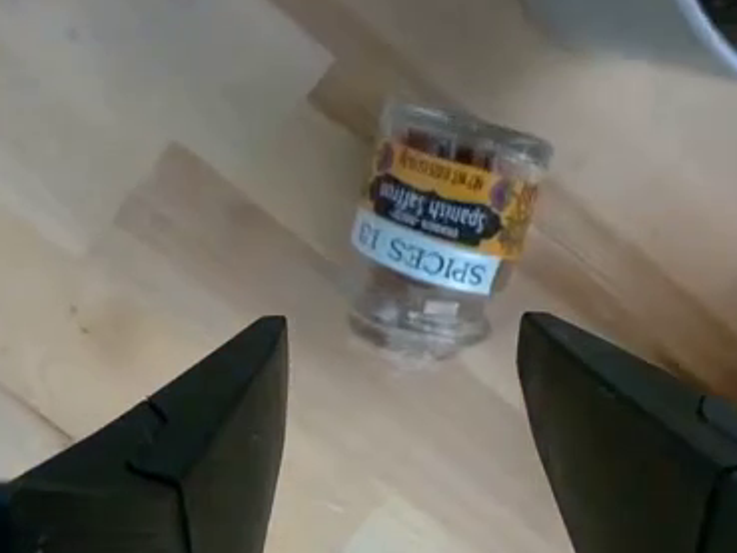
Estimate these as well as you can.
Prompt: Looking at this photo, what's the depth of the small saffron jar at pixel (434, 232)?
A. 210mm
B. 93mm
C. 62mm
D. 140mm
Response: D

Prompt: dist pixel (164, 136) to the small saffron jar at pixel (434, 232)?
A. 78mm
B. 161mm
Response: A

Prompt: Is pixel (44, 236) more distant from the camera than 400mm?
A. Yes
B. No
Response: B

Prompt: In this picture, how far from the camera is pixel (282, 20)?
A. 162mm
B. 955mm
C. 292mm
D. 528mm
Response: A

Prompt: Tell me the distance from the viewpoint to pixel (588, 118).
A. 687mm
B. 346mm
C. 174mm
Response: C

Prompt: Please tell me the depth of pixel (340, 398) as seen from the camera.
A. 370mm
B. 191mm
Response: B

Prompt: Give me the depth of pixel (134, 468).
A. 34mm
B. 59mm
Response: B

Prompt: Depth estimate for pixel (164, 136), please.
A. 299mm
B. 94mm
C. 168mm
Response: C

